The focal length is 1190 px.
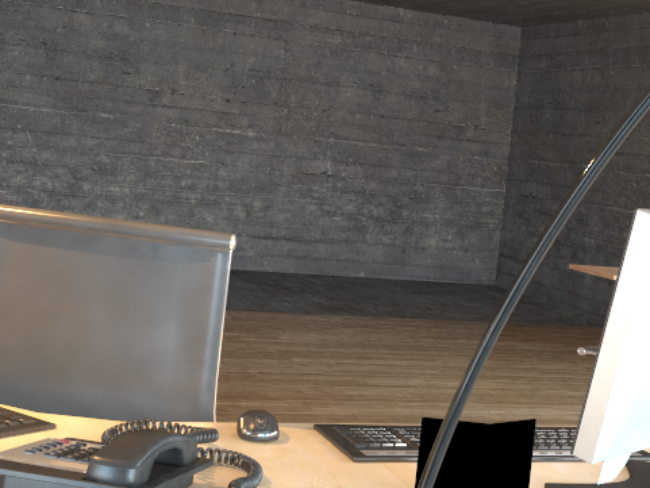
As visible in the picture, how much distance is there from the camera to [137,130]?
10654 millimetres

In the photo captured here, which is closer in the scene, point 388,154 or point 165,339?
point 165,339

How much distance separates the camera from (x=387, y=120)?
11.4 meters

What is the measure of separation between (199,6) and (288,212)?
206cm

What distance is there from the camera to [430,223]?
11.6 m

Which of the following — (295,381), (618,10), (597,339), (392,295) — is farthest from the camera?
(392,295)

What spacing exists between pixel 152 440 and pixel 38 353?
604mm

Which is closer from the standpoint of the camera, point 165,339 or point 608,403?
point 608,403

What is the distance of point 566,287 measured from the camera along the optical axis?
34.7 ft

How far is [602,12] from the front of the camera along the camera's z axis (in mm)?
9917

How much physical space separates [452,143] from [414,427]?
988 centimetres

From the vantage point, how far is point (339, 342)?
7.13m

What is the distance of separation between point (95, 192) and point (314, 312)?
9.19 feet

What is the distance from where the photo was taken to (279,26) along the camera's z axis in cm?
1093

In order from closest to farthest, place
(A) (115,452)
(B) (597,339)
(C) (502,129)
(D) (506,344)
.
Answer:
(A) (115,452) → (D) (506,344) → (B) (597,339) → (C) (502,129)

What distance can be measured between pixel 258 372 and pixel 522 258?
5.81 m

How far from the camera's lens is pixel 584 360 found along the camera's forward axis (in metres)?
7.33

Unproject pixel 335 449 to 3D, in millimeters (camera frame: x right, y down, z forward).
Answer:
(17, 287, 1724)

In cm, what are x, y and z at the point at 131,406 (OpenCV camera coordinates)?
(-29, 24, 188)

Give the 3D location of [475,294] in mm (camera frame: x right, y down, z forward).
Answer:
(1380, 457, 10990)

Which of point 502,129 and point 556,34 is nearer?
point 556,34

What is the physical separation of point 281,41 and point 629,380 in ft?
32.0

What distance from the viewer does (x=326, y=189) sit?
36.9 ft
